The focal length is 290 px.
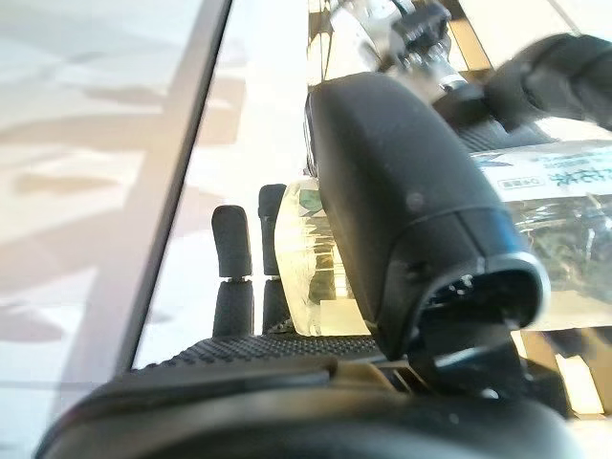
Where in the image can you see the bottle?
(564,249)

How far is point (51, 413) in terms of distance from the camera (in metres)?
0.21
